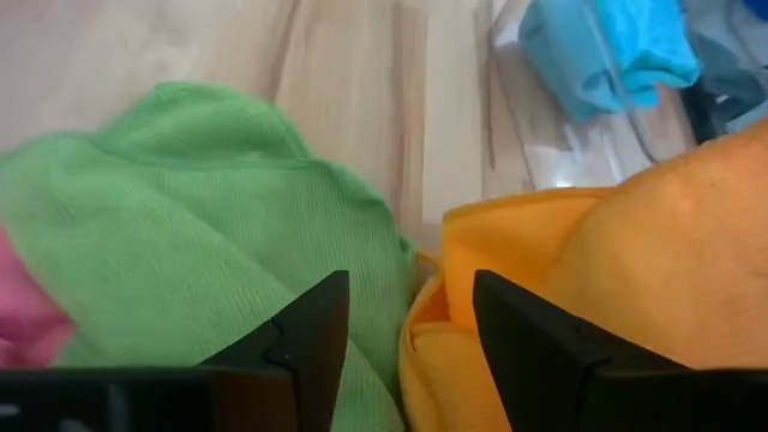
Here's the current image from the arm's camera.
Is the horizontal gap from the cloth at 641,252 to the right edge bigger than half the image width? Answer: no
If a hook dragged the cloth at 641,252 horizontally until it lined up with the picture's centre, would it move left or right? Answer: left
